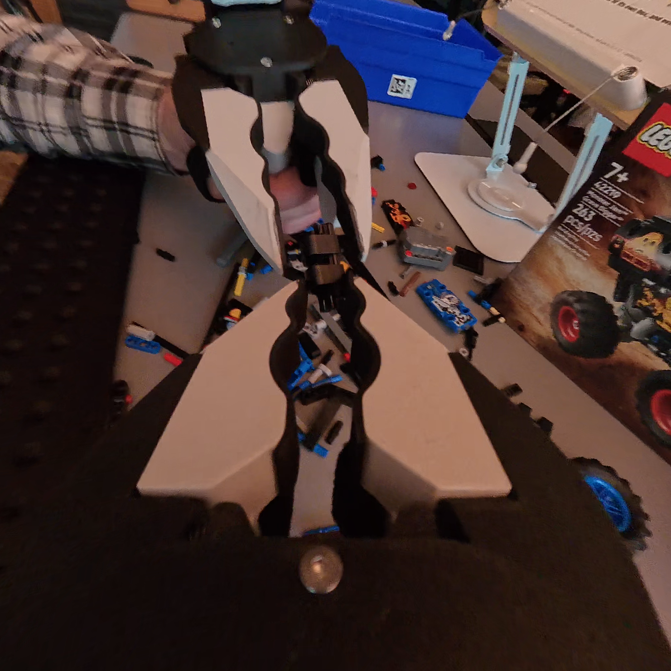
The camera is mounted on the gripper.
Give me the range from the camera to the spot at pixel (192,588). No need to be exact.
Approximately 5 centimeters.
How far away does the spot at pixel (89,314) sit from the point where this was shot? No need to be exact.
Approximately 23 centimeters.
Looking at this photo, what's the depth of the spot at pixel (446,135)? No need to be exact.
Approximately 58 centimeters.
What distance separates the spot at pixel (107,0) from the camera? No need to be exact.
Approximately 257 centimeters.
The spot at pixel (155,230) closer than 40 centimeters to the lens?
Yes.
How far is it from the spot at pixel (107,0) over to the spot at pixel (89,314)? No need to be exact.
Approximately 378 centimeters.
